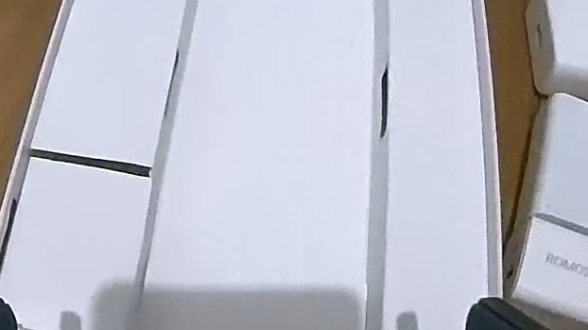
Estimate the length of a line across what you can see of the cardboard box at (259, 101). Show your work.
Real size: about 17.3 cm
Opposite edges: (40, 77), (495, 127)
Apparent size = sqrt((495 - 40)^2 + (127 - 77)^2) = 458 px
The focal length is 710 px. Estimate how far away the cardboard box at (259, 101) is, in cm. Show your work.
Distance from the camera = focal length * real size / apparent size = 710 * 17.3 / 458 = 26.8 cm
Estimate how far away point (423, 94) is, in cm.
26.4
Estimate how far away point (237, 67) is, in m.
0.302
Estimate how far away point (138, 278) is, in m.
0.238
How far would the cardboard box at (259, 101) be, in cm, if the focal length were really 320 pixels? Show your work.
Distance from the camera = focal length * real size / apparent size = 320 * 17.3 / 458 = 12.1 cm
